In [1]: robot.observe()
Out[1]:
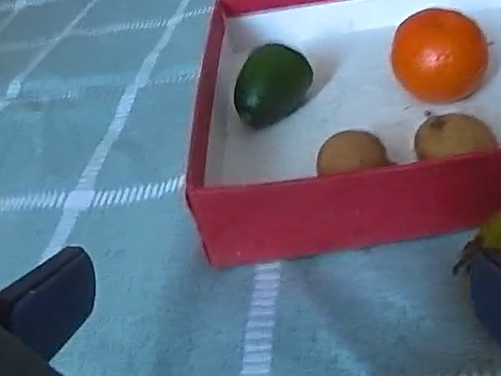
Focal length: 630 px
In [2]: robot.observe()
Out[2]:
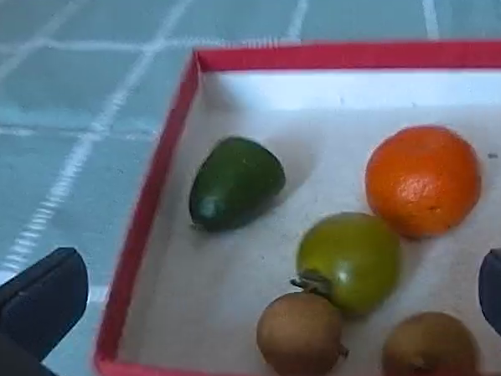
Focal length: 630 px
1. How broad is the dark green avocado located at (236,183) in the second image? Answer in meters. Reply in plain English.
The dark green avocado located at (236,183) in the second image has a width of 0.040 m.
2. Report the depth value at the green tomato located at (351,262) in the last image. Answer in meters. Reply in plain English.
The camera depth at the green tomato located at (351,262) in the last image is 0.190 m.
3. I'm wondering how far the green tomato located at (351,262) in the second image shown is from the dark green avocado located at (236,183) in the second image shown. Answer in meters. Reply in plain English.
The estimated distance from the green tomato located at (351,262) in the second image shown to the dark green avocado located at (236,183) in the second image shown is 0.058 m.
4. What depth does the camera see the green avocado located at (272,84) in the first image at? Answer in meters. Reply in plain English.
The green avocado located at (272,84) in the first image is at a depth of 0.268 m.
